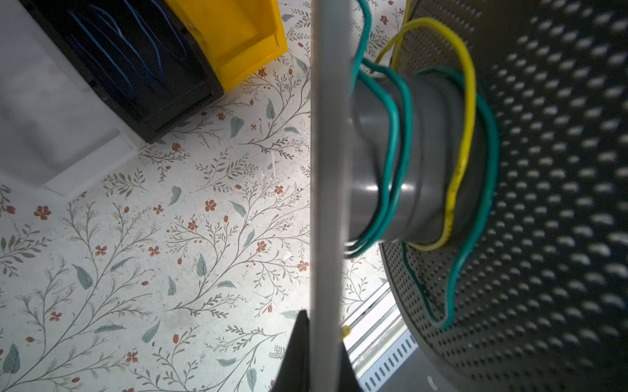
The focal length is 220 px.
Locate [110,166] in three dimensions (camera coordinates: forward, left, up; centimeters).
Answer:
(27.5, 25.5, 3.5)

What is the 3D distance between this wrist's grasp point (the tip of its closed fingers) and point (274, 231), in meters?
0.267

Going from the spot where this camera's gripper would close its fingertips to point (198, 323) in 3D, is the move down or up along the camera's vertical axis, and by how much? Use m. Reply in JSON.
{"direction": "down", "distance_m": 0.122}

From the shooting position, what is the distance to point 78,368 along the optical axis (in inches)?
11.10

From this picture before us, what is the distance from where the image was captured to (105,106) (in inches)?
9.57

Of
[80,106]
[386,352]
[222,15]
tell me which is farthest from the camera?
[386,352]

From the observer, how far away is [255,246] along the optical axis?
0.345 m

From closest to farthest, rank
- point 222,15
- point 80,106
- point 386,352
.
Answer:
point 80,106
point 222,15
point 386,352

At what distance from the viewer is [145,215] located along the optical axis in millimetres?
310

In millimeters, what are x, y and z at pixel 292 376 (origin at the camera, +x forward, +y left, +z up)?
(62, 6, -47)

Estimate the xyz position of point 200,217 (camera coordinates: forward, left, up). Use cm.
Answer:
(32.8, 16.8, -2.9)

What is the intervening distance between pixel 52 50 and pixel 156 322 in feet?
1.053

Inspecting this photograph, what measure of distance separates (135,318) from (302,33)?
1.587ft

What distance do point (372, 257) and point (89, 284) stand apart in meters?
0.415

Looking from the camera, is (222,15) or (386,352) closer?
(222,15)

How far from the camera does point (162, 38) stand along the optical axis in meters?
0.320

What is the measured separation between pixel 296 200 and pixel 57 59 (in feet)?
1.015

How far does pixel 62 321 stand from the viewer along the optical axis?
0.281 meters

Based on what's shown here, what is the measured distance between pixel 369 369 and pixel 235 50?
544 millimetres

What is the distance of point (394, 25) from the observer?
16.98 inches

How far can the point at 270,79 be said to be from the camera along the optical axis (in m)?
0.365

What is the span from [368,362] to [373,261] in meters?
0.160

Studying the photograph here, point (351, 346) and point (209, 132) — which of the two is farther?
point (351, 346)

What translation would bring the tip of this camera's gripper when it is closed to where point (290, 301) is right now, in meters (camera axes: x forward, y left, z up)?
(0.259, 0.036, -0.106)

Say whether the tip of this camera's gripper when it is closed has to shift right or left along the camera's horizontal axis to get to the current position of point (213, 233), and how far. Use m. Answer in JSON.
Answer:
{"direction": "left", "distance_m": 0.151}

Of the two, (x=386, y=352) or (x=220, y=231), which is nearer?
(x=220, y=231)

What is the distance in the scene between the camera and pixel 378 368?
0.384 m
